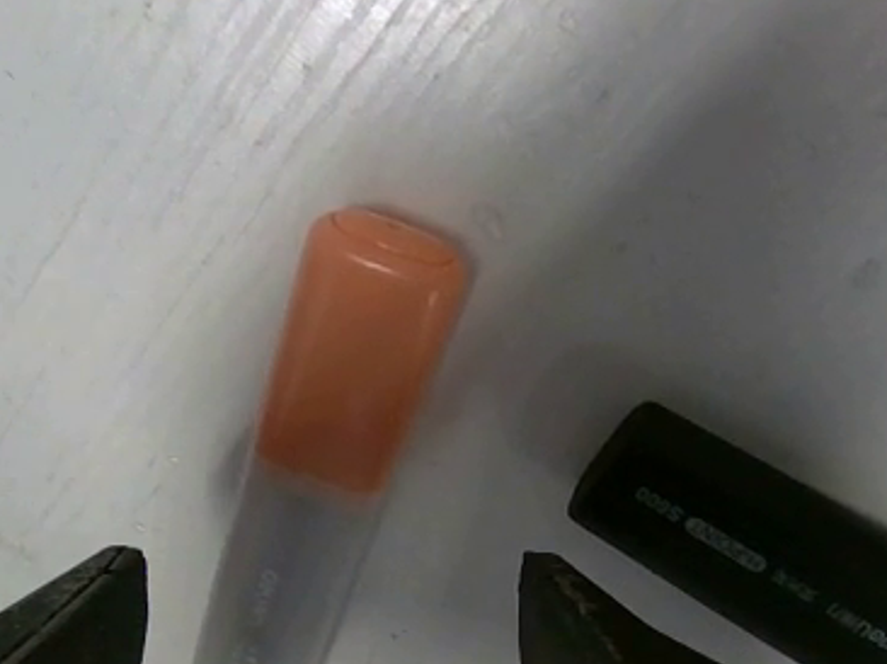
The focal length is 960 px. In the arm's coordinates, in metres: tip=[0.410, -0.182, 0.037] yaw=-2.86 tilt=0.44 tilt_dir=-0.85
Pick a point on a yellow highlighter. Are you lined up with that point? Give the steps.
Yellow highlighter: pixel (830, 590)
Spot straight below the gripper: (345, 533)
Offset right in the image ≈ 0.077 m
Offset up in the image ≈ -0.001 m
Image right, in the arm's axes = (cos(yaw), sin(yaw)) = (cos(-2.86), sin(-2.86)) = (-0.961, -0.278)
Image up, in the arm's axes = (-sin(yaw), cos(yaw)) = (0.278, -0.961)
Move = offset right × image right + offset up × image up = 0.077 × (-0.961, -0.278) + (-0.001) × (0.278, -0.961) = (-0.074, -0.020) m
Goal = tip + move = (0.410, -0.182) + (-0.074, -0.020) = (0.336, -0.202) m
Length of the move = √((-0.074)² + (-0.020)²) = 0.077 m
Lined up (within 0.02 m)? 0.077 ≥ 0.02, so no
